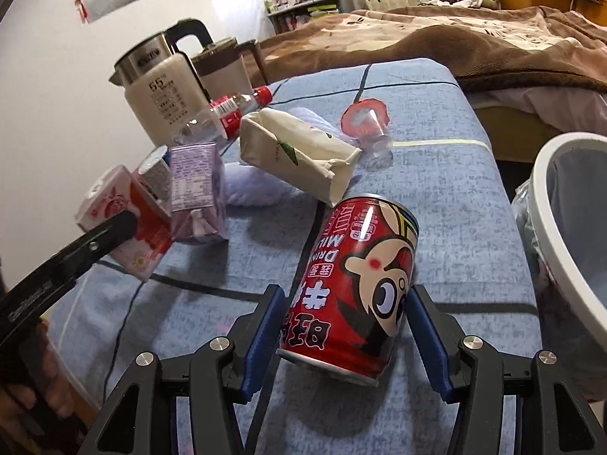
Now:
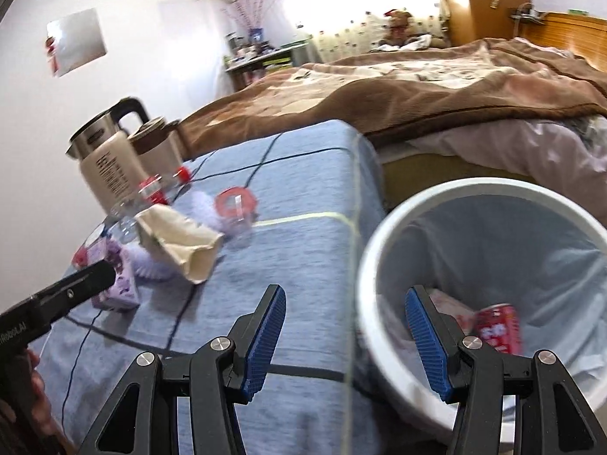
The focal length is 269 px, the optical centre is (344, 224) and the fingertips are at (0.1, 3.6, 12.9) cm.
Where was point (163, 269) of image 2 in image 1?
[269, 191]
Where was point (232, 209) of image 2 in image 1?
[366, 123]
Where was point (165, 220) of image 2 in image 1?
[283, 127]
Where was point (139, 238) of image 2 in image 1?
[242, 150]
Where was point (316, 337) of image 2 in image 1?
[513, 268]
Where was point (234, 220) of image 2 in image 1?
[371, 135]
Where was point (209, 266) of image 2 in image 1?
[344, 186]
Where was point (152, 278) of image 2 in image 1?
[248, 204]
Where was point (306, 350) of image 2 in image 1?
[506, 283]
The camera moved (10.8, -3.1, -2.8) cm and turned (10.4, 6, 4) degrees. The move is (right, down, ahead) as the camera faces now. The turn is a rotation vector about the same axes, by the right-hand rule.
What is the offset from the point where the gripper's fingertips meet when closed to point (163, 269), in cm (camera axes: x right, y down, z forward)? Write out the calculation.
In image 1: (269, 191)
Lens distortion: too large to triangulate
Estimated depth ~ 23.2 cm
Right of the camera ~ -18.9 cm
Down from the camera ~ 4.6 cm
Offset = (right, down, depth) - fingertips = (-18.9, 4.6, 23.2) - (0.1, 3.6, 12.9) = (-19.0, 1.0, 10.3) cm
If I closed now, would that point be between the fingertips? no
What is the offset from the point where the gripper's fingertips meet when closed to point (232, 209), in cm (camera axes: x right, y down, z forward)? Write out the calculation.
In image 1: (366, 123)
Lens distortion: too large to triangulate
Estimated depth ~ 26.4 cm
Right of the camera ~ -11.7 cm
Down from the camera ~ -1.6 cm
Offset = (right, down, depth) - fingertips = (-11.7, -1.6, 26.4) - (0.1, 3.6, 12.9) = (-11.8, -5.2, 13.5) cm
If I closed now, would that point be between the fingertips? no
